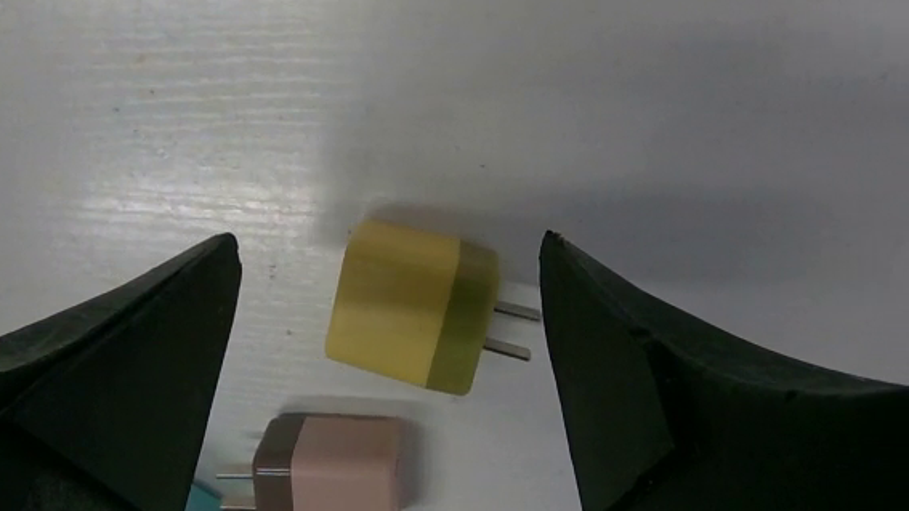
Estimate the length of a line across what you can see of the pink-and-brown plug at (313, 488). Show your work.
True size ≈ 4.6 cm
Edges: (252, 486), (401, 491)
Size in pixels = √((401 − 252)² + (491 − 486)²) = 149 px
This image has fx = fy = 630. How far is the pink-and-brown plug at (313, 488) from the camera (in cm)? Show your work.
Distance = focal length × true size / size in pixels = 630 × 4.6 / 149 = 19.4 cm
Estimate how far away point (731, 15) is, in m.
0.178
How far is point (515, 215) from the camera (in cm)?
19.6
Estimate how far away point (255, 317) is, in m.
0.211
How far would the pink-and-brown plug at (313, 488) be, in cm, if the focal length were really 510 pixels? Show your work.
Distance = focal length × true size / size in pixels = 510 × 4.6 / 149 = 15.7 cm
